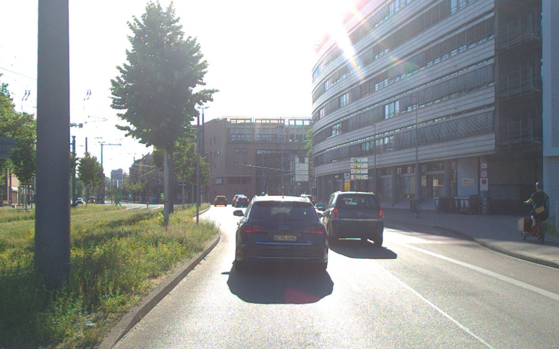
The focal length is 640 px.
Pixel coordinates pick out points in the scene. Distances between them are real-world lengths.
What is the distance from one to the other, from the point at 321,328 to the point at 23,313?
3.32 metres

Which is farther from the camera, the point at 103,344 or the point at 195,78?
the point at 195,78

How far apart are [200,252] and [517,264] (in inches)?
301

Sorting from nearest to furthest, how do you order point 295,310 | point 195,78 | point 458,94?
1. point 295,310
2. point 195,78
3. point 458,94

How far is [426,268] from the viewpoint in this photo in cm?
1392

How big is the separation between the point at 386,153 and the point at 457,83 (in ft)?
53.6

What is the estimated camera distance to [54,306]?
300 inches

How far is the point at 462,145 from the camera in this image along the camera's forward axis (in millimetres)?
50250

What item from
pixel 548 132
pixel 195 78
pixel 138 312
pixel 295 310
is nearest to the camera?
pixel 138 312

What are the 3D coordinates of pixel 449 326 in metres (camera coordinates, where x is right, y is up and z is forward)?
(2.06, -1.76, 7.65)

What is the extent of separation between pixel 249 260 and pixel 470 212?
39531 mm

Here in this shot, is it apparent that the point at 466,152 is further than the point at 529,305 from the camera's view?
Yes

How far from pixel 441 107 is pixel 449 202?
7728mm

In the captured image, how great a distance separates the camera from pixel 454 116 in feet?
171

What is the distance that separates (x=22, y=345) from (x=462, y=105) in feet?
155

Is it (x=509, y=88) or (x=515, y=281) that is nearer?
(x=515, y=281)

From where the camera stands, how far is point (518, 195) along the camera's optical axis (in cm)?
5258

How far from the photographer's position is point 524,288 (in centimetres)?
1094

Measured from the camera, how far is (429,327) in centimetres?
770

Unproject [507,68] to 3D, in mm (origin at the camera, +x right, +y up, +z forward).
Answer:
(16629, 7400, 46267)

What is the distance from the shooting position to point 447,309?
8910mm

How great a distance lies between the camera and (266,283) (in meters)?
11.3

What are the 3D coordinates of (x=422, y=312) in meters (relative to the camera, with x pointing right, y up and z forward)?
(1.96, -1.80, 8.65)
